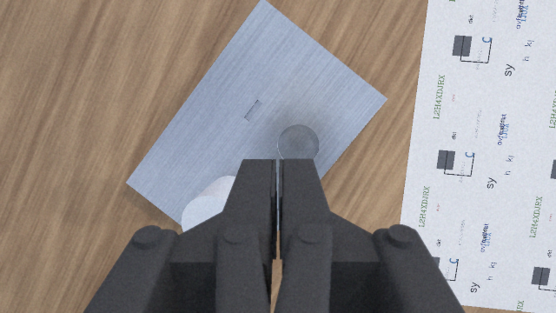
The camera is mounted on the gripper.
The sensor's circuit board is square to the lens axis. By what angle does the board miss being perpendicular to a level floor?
82°
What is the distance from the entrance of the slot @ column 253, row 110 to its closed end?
0.4 centimeters
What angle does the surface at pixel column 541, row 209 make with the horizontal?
0°
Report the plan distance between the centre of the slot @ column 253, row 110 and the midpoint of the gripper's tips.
3.2 centimeters
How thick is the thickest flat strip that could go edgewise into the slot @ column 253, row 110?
0.4 centimeters
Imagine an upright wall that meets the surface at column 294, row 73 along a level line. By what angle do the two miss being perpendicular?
0°
